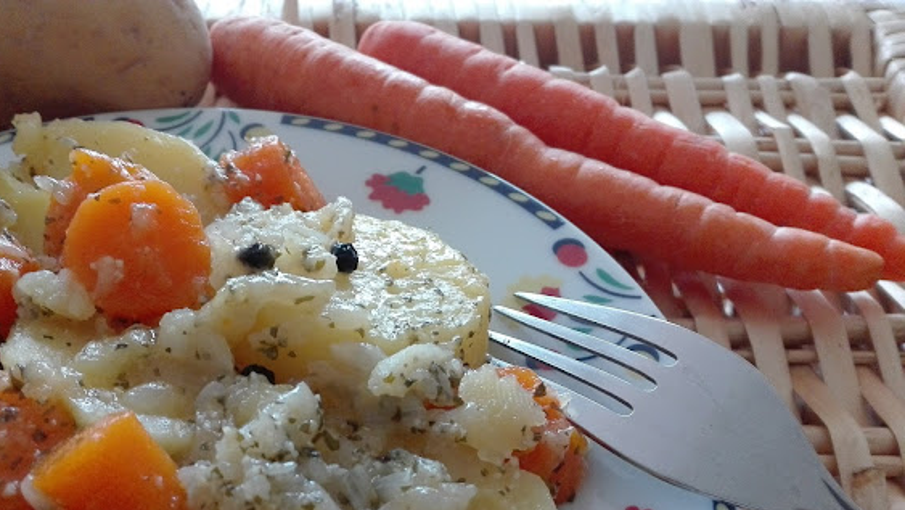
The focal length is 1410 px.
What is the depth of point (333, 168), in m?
0.322
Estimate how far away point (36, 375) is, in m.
0.236
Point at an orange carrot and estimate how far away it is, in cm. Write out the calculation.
Pixel: (524, 161)
Endpoints: (211, 36), (867, 287)
Span in pixels = sqrt((867 - 211)^2 + (287 - 36)^2) = 702 px
True span ≈ 17.2 cm
Depth = focal length * true span / span in pixels = 1410 * 17.2 / 702 = 34.5 cm
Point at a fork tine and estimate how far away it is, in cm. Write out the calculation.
Pixel: (585, 343)
Endpoints: (495, 306), (656, 370)
Span in pixels = sqrt((656 - 495)^2 + (370 - 306)^2) = 173 px
True span ≈ 3.3 cm
Depth = focal length * true span / span in pixels = 1410 * 3.3 / 173 = 26.9 cm
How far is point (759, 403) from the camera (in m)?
0.257
